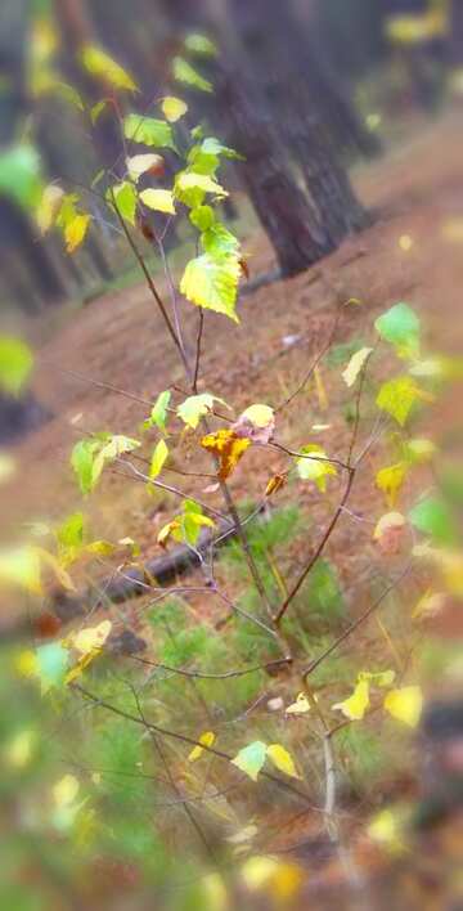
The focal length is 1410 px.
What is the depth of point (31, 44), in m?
1.006
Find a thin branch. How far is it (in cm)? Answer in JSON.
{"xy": [151, 283], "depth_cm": 111.7}
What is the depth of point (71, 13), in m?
1.020
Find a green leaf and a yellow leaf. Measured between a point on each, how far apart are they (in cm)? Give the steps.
Green leaf: pixel (212, 283), depth: about 98.9 cm
Yellow leaf: pixel (106, 68), depth: about 104.6 cm
Difference in the image plane: about 18.4 cm
Depth difference = 104.6 - 98.9 = 5.7 cm
Straight-line distance = sqrt(difference in the image plane^2 + depth difference^2) = sqrt(18.4^2 + 5.7^2) = 19.3 cm
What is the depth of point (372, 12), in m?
1.044
